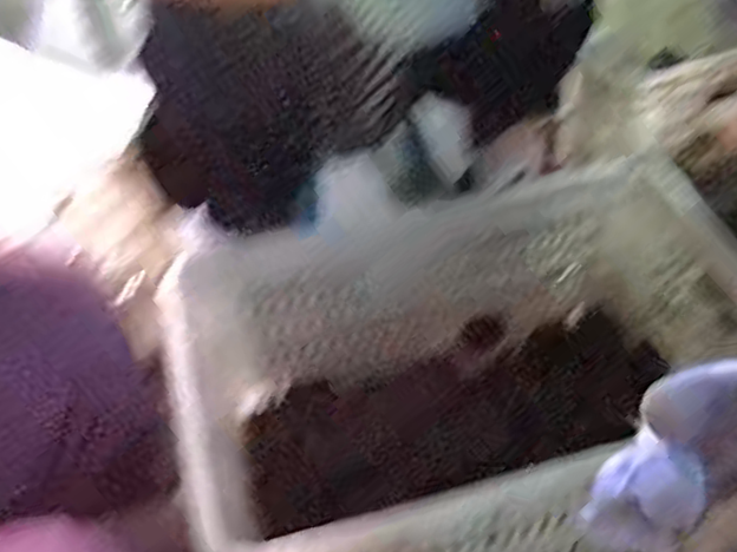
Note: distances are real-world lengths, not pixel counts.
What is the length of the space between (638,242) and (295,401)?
43.1 centimetres

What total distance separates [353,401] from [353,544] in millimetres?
326

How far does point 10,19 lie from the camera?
2.258 metres

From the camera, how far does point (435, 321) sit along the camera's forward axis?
921mm

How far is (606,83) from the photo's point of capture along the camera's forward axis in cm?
107.1

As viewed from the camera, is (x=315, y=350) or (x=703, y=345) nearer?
(x=703, y=345)

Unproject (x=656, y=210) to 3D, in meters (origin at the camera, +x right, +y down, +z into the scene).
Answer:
(0.316, -0.072, 0.840)

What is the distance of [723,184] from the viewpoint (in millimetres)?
1276

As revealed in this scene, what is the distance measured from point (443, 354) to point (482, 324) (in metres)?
0.060

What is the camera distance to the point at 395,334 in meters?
0.908

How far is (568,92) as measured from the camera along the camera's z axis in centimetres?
111.5

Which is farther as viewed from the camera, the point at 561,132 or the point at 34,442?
the point at 561,132

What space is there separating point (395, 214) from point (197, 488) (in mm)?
688

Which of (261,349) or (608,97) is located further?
(608,97)

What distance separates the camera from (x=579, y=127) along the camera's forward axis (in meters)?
1.129

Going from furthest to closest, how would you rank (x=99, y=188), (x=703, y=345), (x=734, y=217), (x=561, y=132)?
1. (x=734, y=217)
2. (x=561, y=132)
3. (x=99, y=188)
4. (x=703, y=345)

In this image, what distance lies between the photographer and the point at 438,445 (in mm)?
908

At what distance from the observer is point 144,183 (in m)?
0.995

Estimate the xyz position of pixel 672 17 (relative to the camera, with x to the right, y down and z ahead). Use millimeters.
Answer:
(579, -485, 1499)

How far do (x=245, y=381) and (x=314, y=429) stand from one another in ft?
0.314

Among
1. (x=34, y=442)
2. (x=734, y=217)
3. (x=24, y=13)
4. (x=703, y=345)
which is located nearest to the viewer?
(x=34, y=442)

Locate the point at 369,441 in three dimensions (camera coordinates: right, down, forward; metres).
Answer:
(0.002, 0.196, 0.907)

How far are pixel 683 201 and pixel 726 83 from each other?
43.3 centimetres
